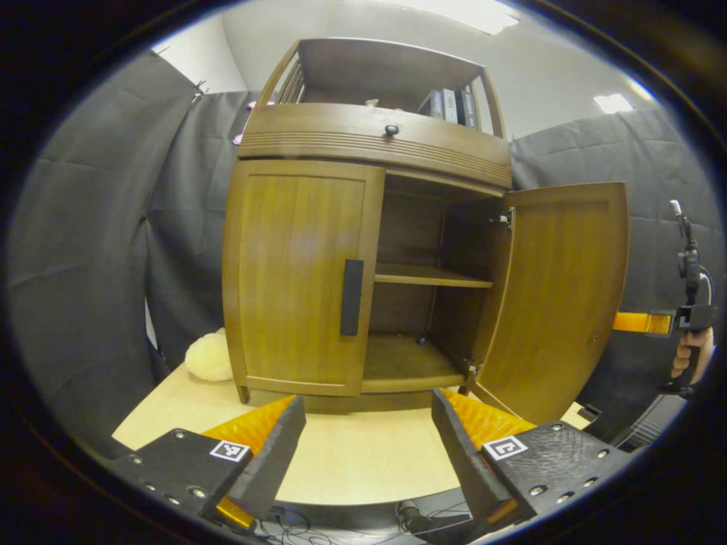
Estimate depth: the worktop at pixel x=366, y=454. 16.8 in
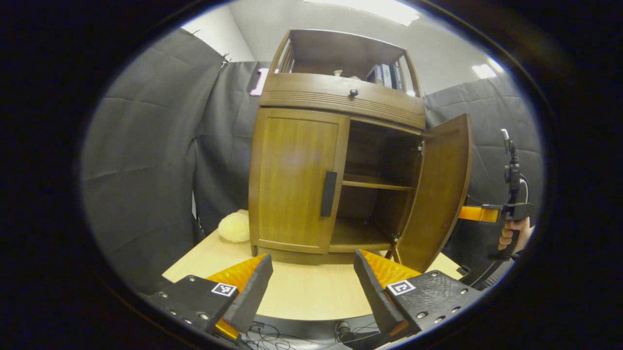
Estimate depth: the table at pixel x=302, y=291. 17.0 in
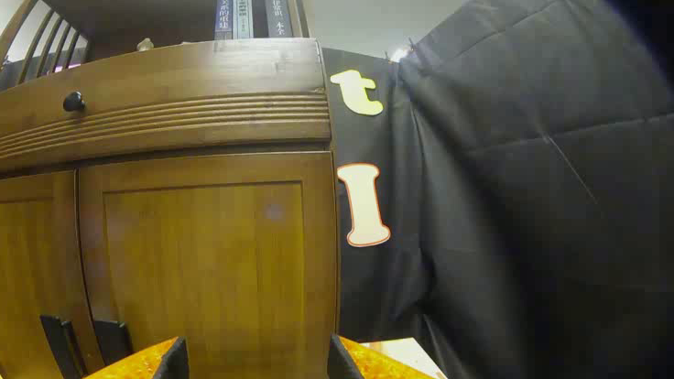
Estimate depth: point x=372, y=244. 31.6 in
